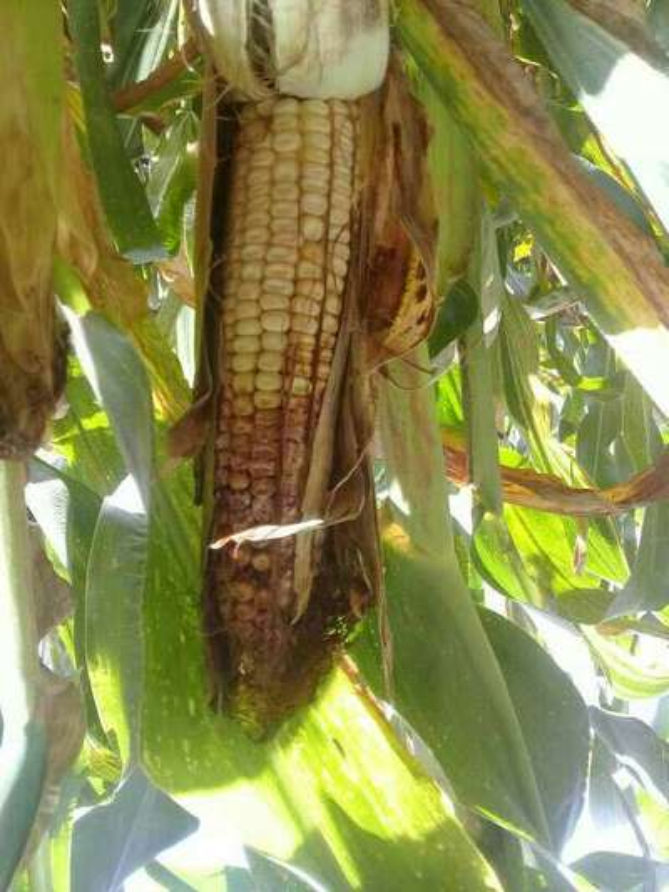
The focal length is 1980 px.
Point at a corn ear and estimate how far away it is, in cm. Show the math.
Position in the image: (286, 409)
Edge pixels: (261, 730), (291, 97)
Span in the image = sqrt((291 - 261)^2 + (730 - 97)^2) = 634 px
Physical span: about 20.0 cm
Distance from the camera = focal length * physical span / span in the image = 1980 * 20.0 / 634 = 62.5 cm
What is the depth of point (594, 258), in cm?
58.7
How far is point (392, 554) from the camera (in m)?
0.688
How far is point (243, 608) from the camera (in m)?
0.613
